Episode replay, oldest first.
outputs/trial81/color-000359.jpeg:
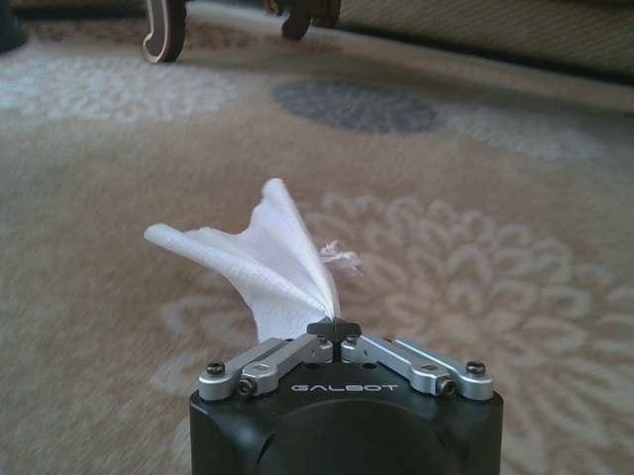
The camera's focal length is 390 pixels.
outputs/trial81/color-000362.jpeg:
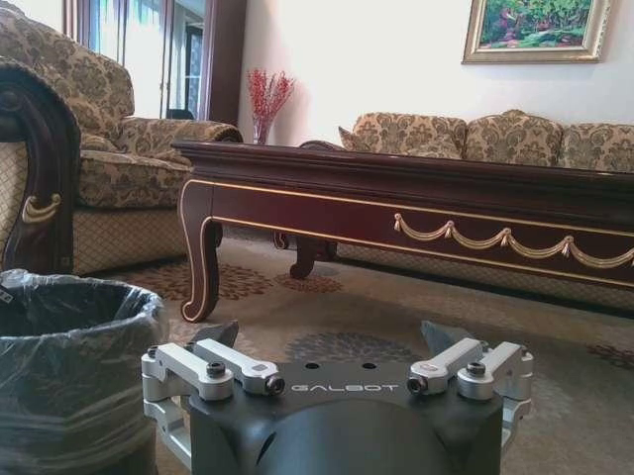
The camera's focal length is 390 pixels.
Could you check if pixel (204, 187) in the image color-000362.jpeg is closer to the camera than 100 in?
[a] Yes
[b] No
a
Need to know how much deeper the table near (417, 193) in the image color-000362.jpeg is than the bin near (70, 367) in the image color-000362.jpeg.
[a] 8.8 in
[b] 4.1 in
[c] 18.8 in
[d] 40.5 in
c
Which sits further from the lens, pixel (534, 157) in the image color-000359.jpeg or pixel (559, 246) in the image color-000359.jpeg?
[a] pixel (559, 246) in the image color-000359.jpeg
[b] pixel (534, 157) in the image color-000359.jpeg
b
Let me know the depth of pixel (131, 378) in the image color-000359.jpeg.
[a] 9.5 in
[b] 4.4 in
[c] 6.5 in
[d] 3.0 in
a
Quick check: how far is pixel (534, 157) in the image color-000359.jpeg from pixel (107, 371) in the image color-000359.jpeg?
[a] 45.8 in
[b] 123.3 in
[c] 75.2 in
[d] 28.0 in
d
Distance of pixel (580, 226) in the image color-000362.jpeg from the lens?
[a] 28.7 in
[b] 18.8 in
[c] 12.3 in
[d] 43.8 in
a
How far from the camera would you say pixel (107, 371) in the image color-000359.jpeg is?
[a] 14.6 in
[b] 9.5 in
b
